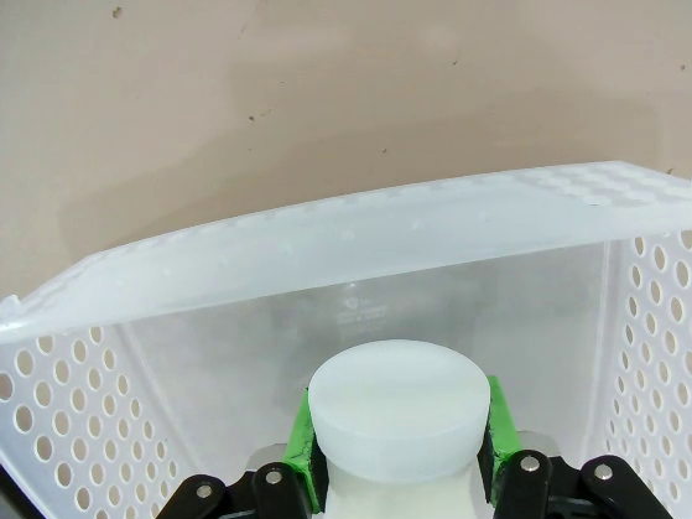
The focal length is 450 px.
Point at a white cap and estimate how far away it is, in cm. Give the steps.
Pixel: (400, 408)
Endpoints: (311, 411), (487, 411)
Size in the image = 487 - 311 = 176 px
Actual size ≈ 4.8 cm
Distance = focal length * actual size / size in the image = 450 * 4.8 / 176 = 12.3 cm
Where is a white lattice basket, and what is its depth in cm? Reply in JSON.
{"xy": [161, 362], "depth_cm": 15.9}
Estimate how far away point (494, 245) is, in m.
0.07
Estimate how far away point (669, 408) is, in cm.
13.1
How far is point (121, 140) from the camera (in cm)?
11.9
